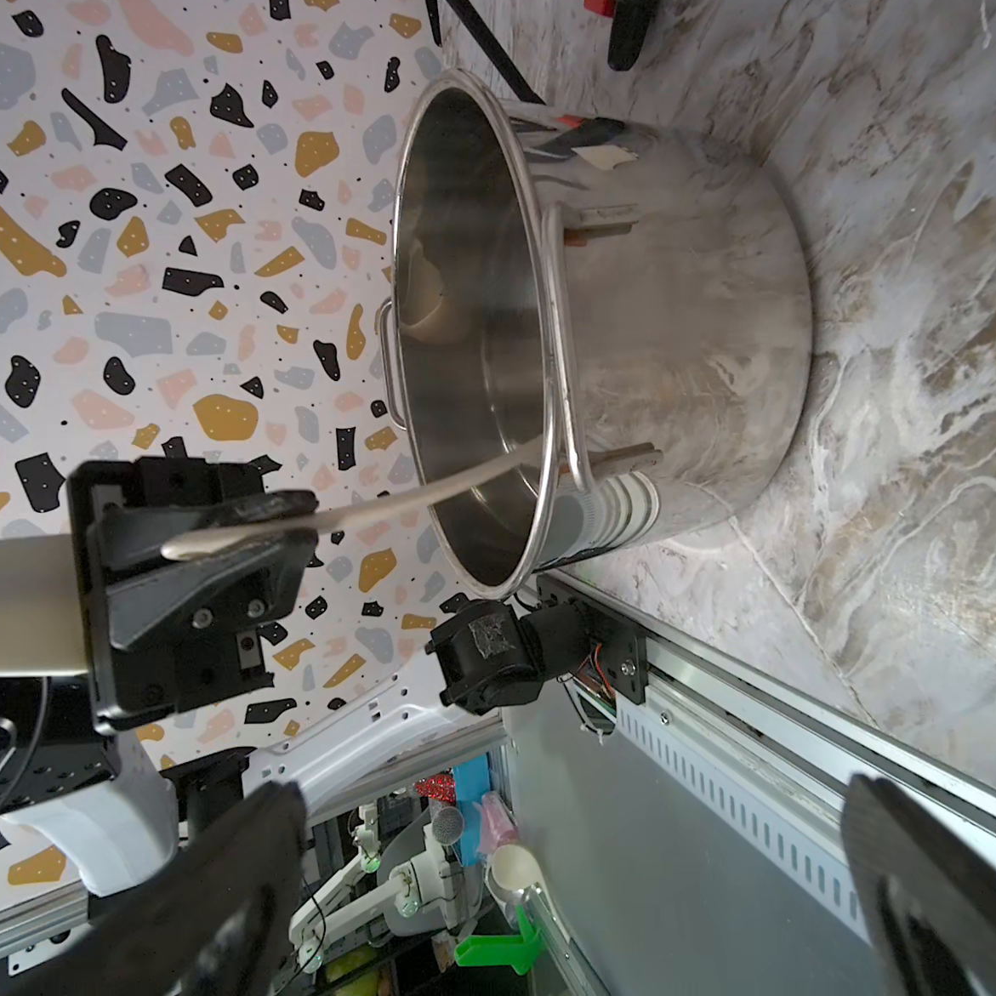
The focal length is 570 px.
What lateral offset separates the large shiny steel pot located at column 695, row 330 from the gripper's fingertips?
[a] 5.3 cm to the right
[b] 5.3 cm to the left
Answer: [a]
How far ahead of your fingertips is the large shiny steel pot located at column 695, row 330, counting only the way the gripper faces?
[a] 21.0 cm
[b] 6.6 cm
[c] 11.7 cm
[d] 37.4 cm
Answer: [a]
From the hand camera, give the large shiny steel pot located at column 695, row 330's vertical offset from the gripper centerline.
[a] 2.7 cm down
[b] 2.7 cm up
Answer: [b]
